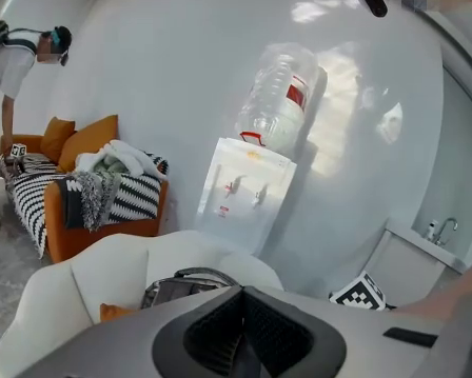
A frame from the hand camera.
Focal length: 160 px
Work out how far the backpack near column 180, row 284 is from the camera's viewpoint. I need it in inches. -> About 10.9 inches
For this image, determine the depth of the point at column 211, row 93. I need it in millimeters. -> About 864 millimeters
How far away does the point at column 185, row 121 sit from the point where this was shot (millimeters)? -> About 903 millimeters
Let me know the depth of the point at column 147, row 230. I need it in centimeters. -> About 80.2 centimeters
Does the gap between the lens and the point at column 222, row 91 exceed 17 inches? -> Yes
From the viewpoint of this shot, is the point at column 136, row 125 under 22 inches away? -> No
